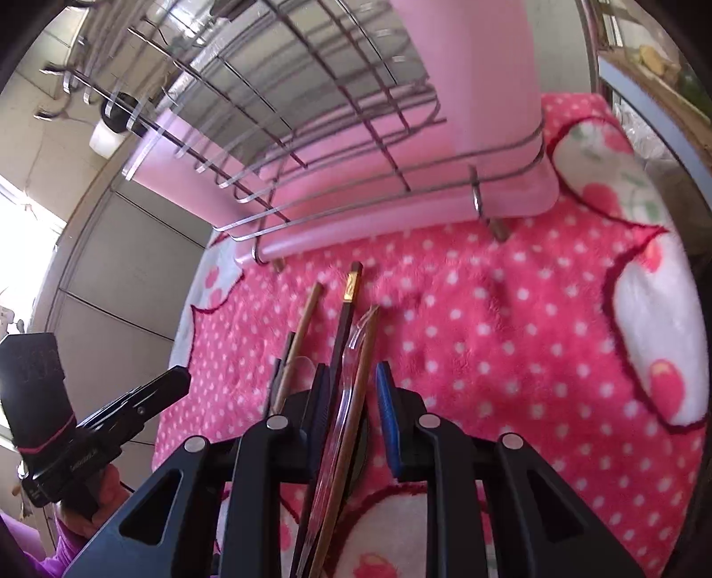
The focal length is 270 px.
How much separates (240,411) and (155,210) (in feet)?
2.820

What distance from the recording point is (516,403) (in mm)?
112

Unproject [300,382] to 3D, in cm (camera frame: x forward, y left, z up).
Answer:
(18.1, 3.7, -5.5)

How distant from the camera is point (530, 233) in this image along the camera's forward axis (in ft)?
0.459

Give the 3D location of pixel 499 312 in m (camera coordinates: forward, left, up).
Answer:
(0.134, -0.079, -0.005)

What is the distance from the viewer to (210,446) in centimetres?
6.7

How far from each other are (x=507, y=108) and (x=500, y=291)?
0.097 m

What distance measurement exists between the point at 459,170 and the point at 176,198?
200 millimetres

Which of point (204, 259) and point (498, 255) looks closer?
point (498, 255)

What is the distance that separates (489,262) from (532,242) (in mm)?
32

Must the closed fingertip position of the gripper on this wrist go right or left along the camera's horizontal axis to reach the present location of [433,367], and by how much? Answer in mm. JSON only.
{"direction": "right", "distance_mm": 42}

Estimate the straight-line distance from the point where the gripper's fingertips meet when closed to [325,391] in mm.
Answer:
29

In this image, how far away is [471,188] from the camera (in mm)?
129

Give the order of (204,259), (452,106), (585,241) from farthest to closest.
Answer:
(204,259) → (585,241) → (452,106)

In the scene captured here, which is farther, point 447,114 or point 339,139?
point 339,139

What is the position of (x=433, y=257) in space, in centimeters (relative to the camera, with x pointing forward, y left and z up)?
(16.9, -5.1, 2.9)

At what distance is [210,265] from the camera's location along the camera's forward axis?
33.2cm

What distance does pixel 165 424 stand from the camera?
0.264m

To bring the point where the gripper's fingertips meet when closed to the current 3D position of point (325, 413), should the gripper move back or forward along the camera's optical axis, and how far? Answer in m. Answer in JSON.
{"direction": "back", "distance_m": 0.035}

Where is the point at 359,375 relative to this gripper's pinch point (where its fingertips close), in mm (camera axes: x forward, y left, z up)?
(27, -2, -6)

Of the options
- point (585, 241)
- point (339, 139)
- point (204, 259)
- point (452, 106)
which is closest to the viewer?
point (452, 106)

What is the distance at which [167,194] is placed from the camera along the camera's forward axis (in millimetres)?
163

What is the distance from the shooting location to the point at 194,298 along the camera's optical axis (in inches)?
12.67

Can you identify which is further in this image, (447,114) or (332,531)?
(332,531)

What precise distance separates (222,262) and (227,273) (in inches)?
1.26

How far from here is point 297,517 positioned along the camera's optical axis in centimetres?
14.1

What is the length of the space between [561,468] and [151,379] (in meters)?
0.949
